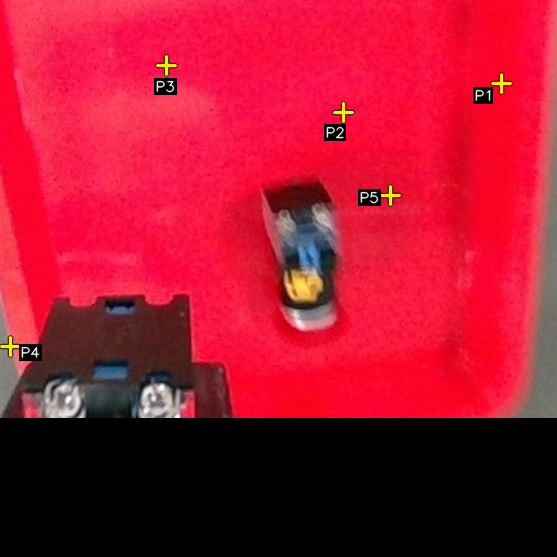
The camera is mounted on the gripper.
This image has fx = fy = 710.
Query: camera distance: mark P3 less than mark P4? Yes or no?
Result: Yes
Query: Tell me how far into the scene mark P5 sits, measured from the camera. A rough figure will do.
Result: It's about 15 in away.
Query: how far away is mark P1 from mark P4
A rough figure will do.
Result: Around 11 in, point to point.
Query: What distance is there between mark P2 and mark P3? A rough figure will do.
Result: Close to 4 in.
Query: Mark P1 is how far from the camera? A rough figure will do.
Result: Close to 14 in.
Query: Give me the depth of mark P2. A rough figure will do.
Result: It's about 14 in away.
